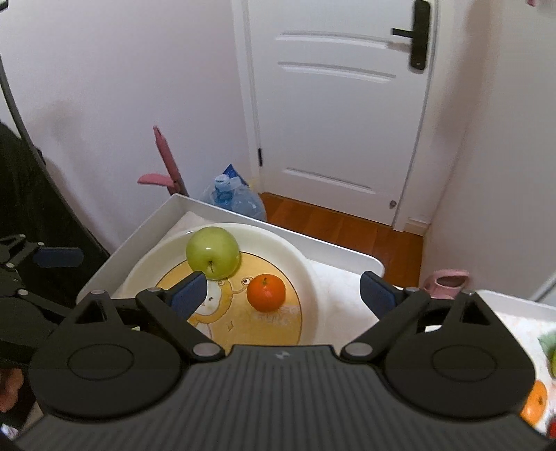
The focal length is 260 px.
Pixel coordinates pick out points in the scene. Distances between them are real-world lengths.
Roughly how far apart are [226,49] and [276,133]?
48.2 cm

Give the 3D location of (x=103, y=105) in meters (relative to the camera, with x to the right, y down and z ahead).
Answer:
(-0.499, -0.309, 0.546)

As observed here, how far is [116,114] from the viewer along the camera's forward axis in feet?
1.963

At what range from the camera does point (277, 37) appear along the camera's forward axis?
0.882 m

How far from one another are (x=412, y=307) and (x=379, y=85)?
3.286 ft

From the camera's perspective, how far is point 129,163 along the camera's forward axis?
702 mm

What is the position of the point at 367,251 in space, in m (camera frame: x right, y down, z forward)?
(0.417, 0.174, 1.218)

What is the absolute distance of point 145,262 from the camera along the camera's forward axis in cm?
24.3

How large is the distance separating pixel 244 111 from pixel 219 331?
116.2 centimetres

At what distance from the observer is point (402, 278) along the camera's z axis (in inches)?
43.02

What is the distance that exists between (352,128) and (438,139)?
1.232ft

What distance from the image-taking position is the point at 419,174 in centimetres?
102.9

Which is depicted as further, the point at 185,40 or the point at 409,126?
the point at 409,126

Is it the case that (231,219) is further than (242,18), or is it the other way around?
(242,18)

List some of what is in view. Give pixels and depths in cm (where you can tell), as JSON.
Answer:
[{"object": "apple", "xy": [213, 251], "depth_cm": 23.4}, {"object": "tray", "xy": [115, 256], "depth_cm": 24.4}, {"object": "white door", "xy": [341, 121], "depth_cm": 103.9}, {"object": "pink slipper", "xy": [448, 282], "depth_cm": 54.2}, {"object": "orange", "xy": [266, 292], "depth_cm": 22.1}, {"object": "water bottle", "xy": [236, 201]}]

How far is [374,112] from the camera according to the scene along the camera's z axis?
3.095 feet

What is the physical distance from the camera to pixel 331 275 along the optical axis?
0.263m

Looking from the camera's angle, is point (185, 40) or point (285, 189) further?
point (285, 189)
